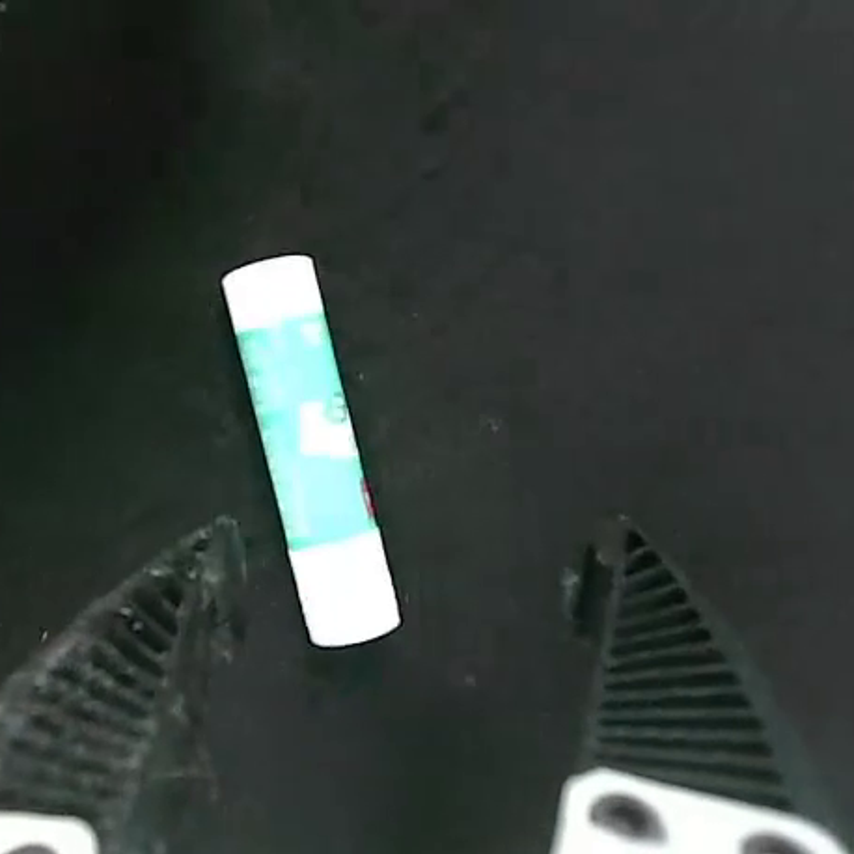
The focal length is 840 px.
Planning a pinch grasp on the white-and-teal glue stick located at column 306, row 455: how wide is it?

21 mm

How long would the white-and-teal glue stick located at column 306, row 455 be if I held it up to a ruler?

87 mm

